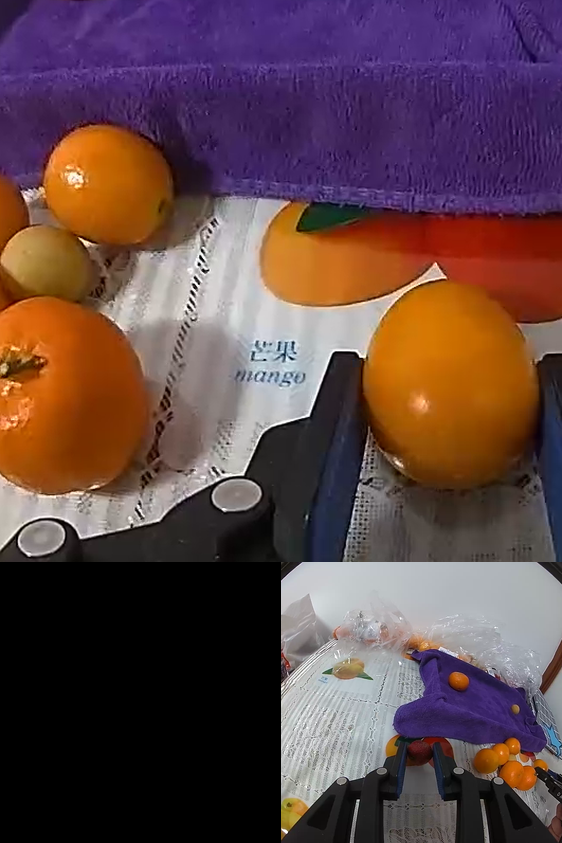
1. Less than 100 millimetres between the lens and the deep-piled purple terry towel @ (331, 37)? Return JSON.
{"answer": false}
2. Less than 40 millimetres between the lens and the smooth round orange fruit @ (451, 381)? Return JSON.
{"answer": false}
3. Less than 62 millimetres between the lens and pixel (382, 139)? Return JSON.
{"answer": false}
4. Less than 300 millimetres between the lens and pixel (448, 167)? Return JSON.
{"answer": true}
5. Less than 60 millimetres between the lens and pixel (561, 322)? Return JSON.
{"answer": false}
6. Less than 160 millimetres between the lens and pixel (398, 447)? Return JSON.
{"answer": true}
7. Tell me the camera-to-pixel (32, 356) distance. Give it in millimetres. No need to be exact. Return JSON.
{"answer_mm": 121}
